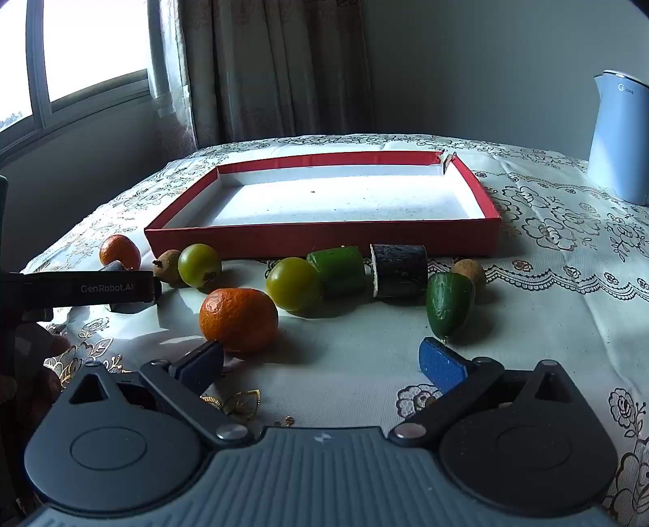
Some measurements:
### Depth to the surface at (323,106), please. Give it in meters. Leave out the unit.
1.075

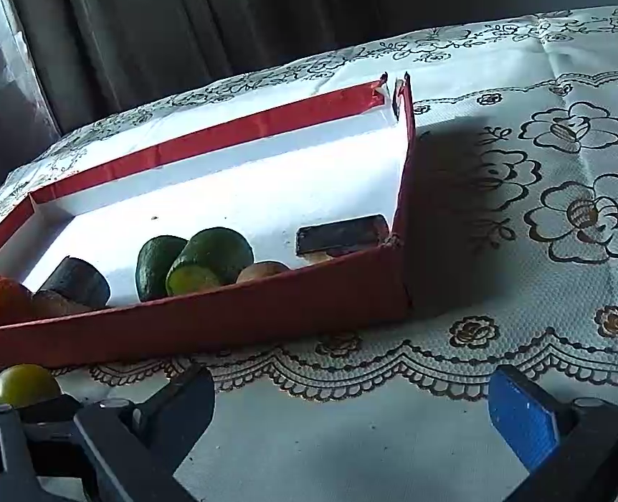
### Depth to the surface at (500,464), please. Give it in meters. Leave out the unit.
0.138

